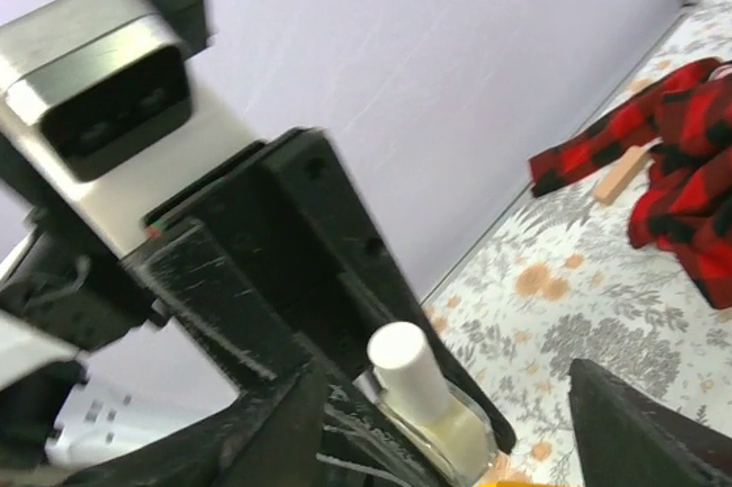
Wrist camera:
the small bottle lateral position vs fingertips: left: 5mm
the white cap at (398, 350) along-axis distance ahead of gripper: 6mm
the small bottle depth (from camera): 164mm
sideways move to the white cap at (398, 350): left: 12mm
